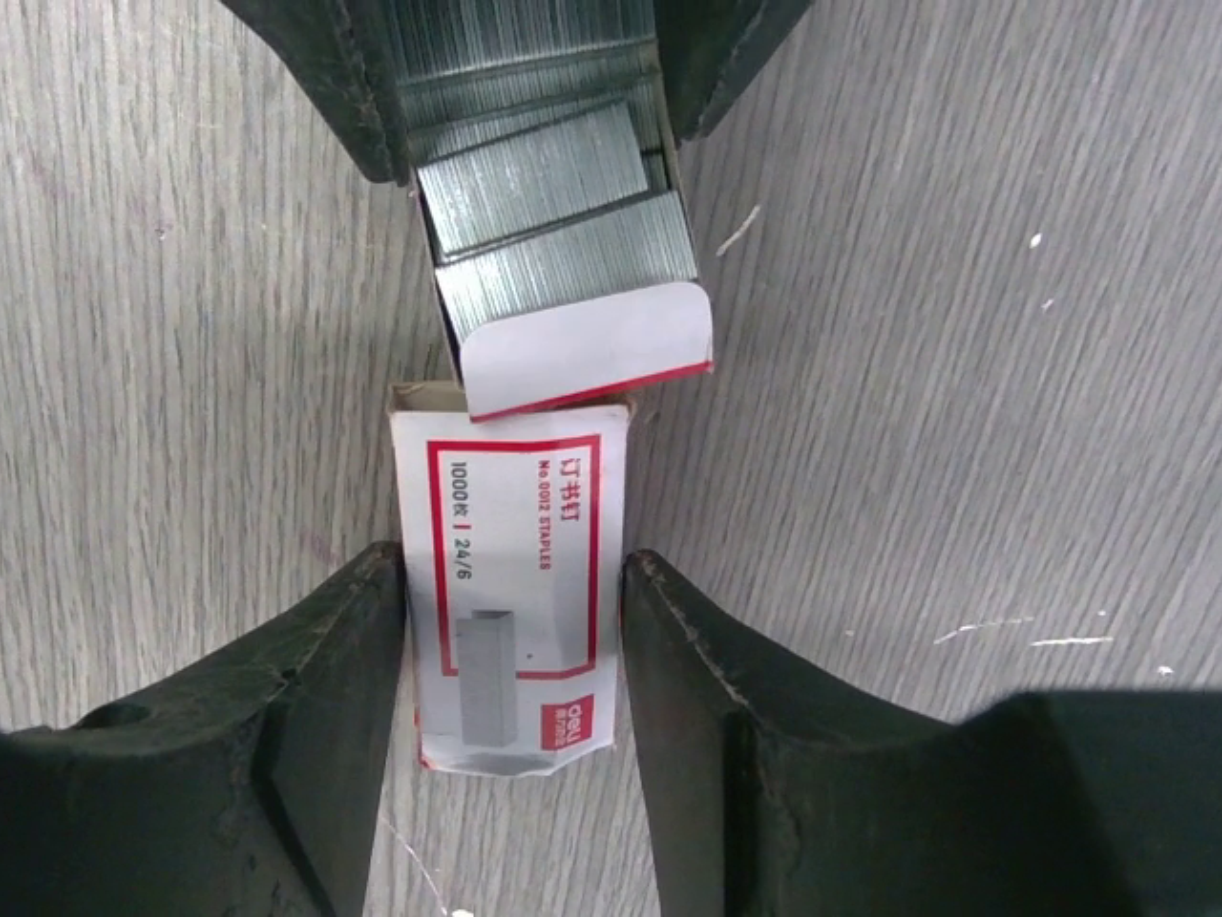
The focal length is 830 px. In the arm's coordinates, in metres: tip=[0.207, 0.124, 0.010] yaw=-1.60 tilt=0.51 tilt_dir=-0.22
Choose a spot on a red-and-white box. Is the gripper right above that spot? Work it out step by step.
Red-and-white box: at (514, 478)
Spot straight below the gripper: (508, 568)
Gap right in the image ≈ -0.001 m
Gap up in the image ≈ 0.024 m
Image right, in the arm's axes = (cos(yaw), sin(yaw)) = (cos(-1.60), sin(-1.60)) = (-0.029, -1.000)
Image up, in the arm's axes = (-sin(yaw), cos(yaw)) = (1.000, -0.029)
Move = gap right × image right + gap up × image up = -0.001 × (-0.029, -1.000) + 0.024 × (1.000, -0.029) = (0.024, 0.000) m
Goal = tip + move = (0.207, 0.124) + (0.024, 0.000) = (0.231, 0.124) m
Length of the move = √(0.024² + 0.000²) = 0.024 m
Lined up (within 0.02 m)? 0.024 ≥ 0.02, so no
